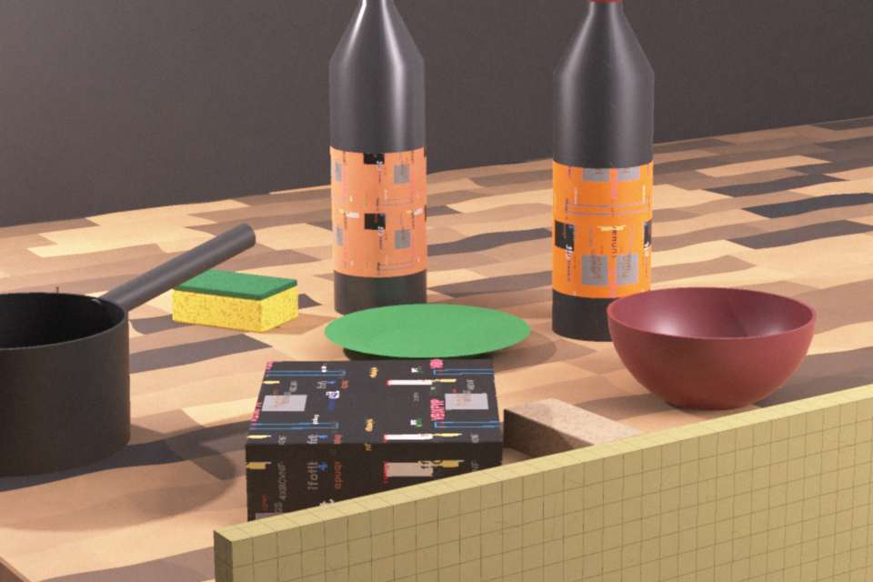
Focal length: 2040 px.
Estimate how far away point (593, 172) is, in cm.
176.5
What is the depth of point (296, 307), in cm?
188.4
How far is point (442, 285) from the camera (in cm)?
201.0
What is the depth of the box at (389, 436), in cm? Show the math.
Physical size ≈ 16.9 cm
Opposite edges: (245, 441), (500, 433)
Size in pixels = √((500 - 245)² + (441 - 433)²) = 255 px
Distance = focal length × physical size / size in pixels = 2040 × 16.9 / 255 = 135.2 cm
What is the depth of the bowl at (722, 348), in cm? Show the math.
Physical size ≈ 15.0 cm
Opposite edges: (613, 345), (807, 352)
Size in pixels = √((807 - 613)² + (352 - 345)²) = 194 px
Distance = focal length × physical size / size in pixels = 2040 × 15.0 / 194 = 157.7 cm
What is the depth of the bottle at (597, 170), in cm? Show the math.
Physical size ≈ 8.7 cm
Opposite edges: (552, 170), (652, 171)
Size in pixels = √((652 - 552)² + (171 - 170)²) = 100 px
Distance = focal length × physical size / size in pixels = 2040 × 8.7 / 100 = 177.5 cm
